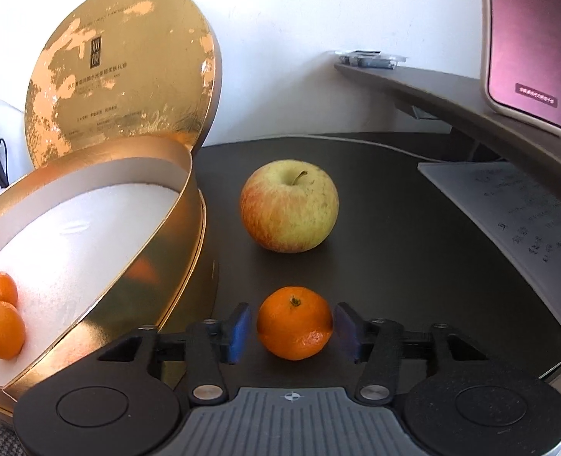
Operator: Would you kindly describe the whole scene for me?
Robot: A dark tabletop holds an apple and a small orange citrus fruit, with a gold-coloured round container on the left that has more orange fruit inside. A worn, gold-coloured round lid stands behind the container, and a dark raised shelf runs along the right side with part of a pink screen on it. The dark fingers of a gripper reach in from the bottom of the view.
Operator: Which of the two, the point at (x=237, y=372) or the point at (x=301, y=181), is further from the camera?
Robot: The point at (x=301, y=181)
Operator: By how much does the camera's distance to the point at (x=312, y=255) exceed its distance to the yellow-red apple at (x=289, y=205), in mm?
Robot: 38 mm
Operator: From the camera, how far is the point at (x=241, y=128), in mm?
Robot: 469 mm
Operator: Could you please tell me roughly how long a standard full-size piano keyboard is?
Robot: About 1.2 metres.
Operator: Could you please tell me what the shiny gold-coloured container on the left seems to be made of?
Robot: It seems to be made of metal.
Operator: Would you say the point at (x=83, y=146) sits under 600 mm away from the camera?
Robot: Yes
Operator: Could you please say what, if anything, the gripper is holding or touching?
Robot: Possibly the small orange fruit between its fingers.
